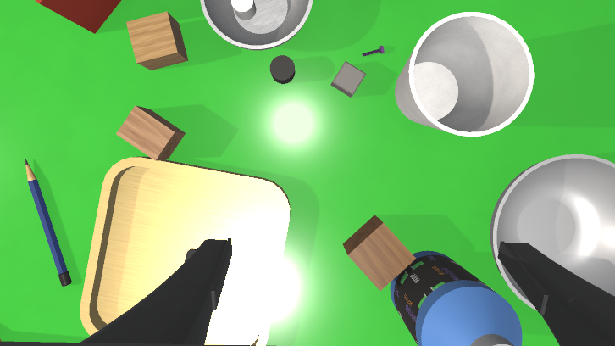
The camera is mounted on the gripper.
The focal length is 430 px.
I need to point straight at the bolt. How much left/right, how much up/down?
5.2 cm right; 1.2 cm up

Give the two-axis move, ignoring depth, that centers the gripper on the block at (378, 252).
4.5 cm right; 13.7 cm down

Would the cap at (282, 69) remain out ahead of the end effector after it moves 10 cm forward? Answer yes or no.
yes

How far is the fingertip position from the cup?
about 29.9 cm

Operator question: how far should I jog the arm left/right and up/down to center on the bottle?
8.2 cm right; 13.4 cm down

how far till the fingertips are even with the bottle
about 14.4 cm

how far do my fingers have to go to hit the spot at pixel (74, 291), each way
21.9 cm left; 19.2 cm down; 22.8 cm forward

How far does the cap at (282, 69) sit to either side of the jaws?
3.3 cm left

